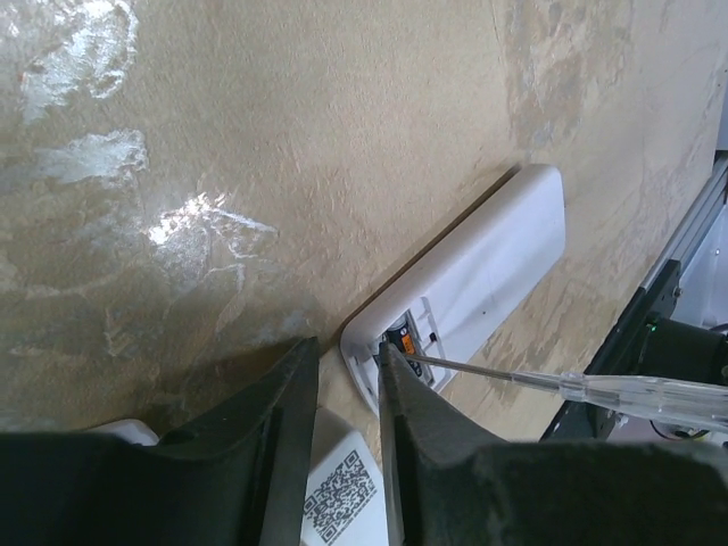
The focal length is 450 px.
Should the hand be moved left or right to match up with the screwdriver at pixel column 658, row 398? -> right
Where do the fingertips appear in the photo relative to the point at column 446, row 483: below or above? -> above
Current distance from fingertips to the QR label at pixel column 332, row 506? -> 0.05 m
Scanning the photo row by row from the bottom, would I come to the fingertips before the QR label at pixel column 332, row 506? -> no
